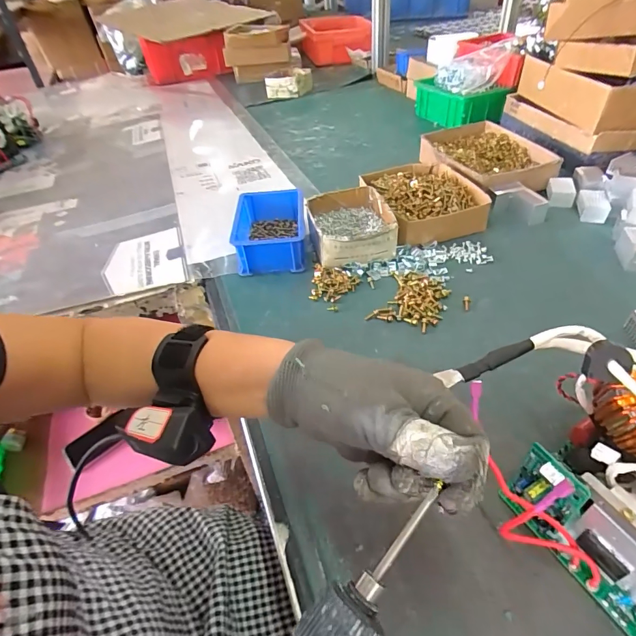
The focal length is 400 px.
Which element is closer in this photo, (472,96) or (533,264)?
(533,264)

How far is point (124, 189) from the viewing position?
2.648ft

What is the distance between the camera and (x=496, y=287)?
1.642ft

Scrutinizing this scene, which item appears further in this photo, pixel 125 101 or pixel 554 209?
pixel 125 101

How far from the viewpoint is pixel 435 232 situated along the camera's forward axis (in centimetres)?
56.0

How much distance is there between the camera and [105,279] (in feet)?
1.870

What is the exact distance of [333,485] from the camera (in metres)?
0.335

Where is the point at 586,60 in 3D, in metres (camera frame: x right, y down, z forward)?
(0.416, -0.400, 0.627)

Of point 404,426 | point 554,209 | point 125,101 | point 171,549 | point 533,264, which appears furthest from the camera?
point 125,101

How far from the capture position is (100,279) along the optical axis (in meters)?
0.573

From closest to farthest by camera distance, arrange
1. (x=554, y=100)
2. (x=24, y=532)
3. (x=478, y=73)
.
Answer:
(x=24, y=532), (x=554, y=100), (x=478, y=73)

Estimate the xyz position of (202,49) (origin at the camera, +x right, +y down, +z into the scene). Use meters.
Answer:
(-0.372, -0.870, 1.309)

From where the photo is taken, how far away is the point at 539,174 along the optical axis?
2.051 feet

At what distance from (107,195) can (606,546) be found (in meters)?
0.893

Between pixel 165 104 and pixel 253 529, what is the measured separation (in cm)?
121.8

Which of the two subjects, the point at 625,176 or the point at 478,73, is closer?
the point at 625,176

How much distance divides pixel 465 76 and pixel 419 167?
0.330 meters

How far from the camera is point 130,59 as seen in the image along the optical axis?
66.21 inches

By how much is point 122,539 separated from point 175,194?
566mm

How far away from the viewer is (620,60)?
0.567 metres

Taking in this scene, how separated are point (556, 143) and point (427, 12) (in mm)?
1771

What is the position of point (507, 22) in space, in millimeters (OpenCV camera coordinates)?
(585, -910, 1246)

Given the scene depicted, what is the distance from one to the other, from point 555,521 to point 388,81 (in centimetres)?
115.8
